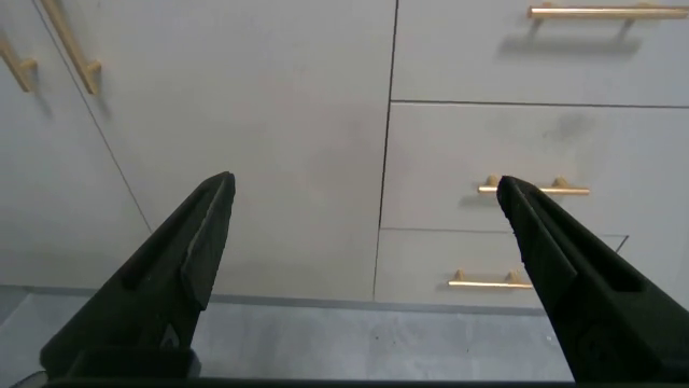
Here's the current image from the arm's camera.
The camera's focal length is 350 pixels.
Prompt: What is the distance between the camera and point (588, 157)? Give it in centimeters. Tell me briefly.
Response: From where the picture was taken, point (588, 157) is about 45.5 cm away.

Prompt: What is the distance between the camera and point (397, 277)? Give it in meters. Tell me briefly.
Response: From the viewpoint of this photo, point (397, 277) is 0.636 m away.

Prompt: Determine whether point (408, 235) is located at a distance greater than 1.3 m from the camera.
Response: no

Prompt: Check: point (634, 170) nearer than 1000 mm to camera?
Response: yes

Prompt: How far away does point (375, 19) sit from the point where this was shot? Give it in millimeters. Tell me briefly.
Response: From the viewpoint of this photo, point (375, 19) is 354 mm away.

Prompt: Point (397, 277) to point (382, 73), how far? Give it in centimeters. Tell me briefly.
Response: The real-world distance between point (397, 277) and point (382, 73) is approximately 37.9 cm.

